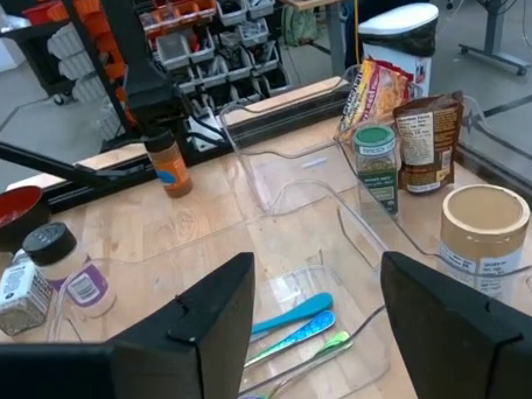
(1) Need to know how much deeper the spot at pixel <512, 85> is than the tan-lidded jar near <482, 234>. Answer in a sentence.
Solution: Depth difference is 7.1 feet.
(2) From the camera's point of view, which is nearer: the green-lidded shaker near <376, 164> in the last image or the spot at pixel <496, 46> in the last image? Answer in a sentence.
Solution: The green-lidded shaker near <376, 164> in the last image is closer to the camera.
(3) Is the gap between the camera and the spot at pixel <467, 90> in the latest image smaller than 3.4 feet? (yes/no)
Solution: No
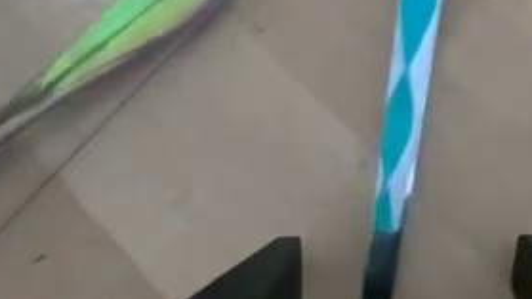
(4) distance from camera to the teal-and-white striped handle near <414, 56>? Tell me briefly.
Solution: About 0.4 feet.
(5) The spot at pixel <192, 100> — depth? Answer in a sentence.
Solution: It's about 0.4 feet away.
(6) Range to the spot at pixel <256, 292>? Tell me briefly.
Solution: 0.3 feet or so.
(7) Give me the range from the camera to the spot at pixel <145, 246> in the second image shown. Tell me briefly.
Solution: Looks like 0.4 feet.
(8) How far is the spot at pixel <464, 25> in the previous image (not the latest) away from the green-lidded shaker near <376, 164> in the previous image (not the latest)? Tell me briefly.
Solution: Just about 12.3 feet.
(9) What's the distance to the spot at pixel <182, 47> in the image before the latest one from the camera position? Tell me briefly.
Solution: Roughly 7.0 feet.
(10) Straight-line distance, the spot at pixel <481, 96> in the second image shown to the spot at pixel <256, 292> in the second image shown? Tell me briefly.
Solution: ~0.2 feet
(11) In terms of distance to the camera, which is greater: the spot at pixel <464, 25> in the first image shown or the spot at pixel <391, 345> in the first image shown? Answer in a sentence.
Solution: My answer is the spot at pixel <464, 25> in the first image shown.
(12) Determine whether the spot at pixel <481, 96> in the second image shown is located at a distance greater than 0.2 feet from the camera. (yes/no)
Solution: Yes
